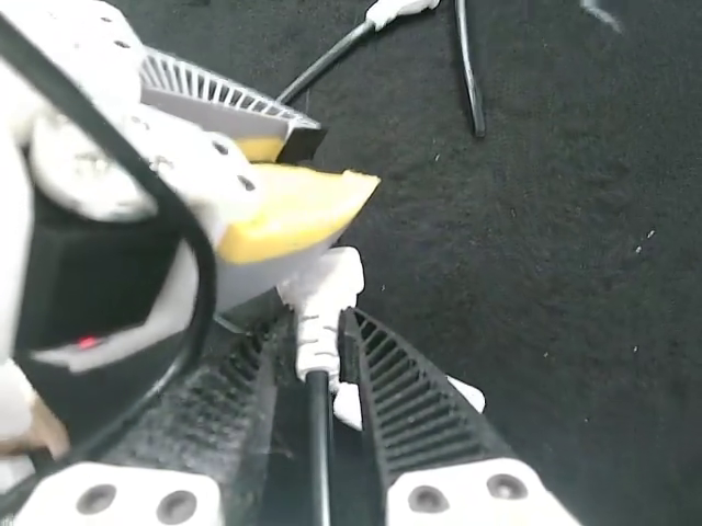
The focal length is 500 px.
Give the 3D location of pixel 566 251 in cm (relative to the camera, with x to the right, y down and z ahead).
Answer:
(9.6, -0.2, 21.8)

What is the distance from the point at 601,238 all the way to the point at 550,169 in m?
0.04

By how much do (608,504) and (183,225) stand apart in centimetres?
18.8

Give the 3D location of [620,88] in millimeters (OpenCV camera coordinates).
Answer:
(136, -83, 247)

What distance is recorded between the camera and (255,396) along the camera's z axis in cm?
9.8

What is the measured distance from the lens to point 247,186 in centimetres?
9.9

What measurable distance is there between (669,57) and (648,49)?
0.037ft

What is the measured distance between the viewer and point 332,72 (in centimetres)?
24.6

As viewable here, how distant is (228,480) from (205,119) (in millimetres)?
84

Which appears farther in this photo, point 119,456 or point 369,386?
point 369,386

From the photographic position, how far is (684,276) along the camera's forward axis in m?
0.21

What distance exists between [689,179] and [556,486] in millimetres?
152

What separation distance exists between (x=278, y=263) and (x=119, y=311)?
0.03 m

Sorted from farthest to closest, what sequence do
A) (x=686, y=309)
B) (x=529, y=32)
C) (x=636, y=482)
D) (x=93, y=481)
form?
(x=529, y=32), (x=686, y=309), (x=636, y=482), (x=93, y=481)

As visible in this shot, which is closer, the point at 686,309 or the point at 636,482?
the point at 636,482

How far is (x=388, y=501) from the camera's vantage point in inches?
2.84

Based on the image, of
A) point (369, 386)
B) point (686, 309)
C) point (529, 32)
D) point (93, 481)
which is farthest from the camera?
point (529, 32)

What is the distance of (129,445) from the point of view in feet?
0.27

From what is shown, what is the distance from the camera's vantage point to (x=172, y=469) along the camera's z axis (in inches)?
3.08

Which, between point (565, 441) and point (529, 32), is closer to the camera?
point (565, 441)

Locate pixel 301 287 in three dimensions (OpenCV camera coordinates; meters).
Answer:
(-0.012, 0.009, 0.136)

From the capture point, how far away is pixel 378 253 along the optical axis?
216 mm

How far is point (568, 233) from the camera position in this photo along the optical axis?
0.724 feet
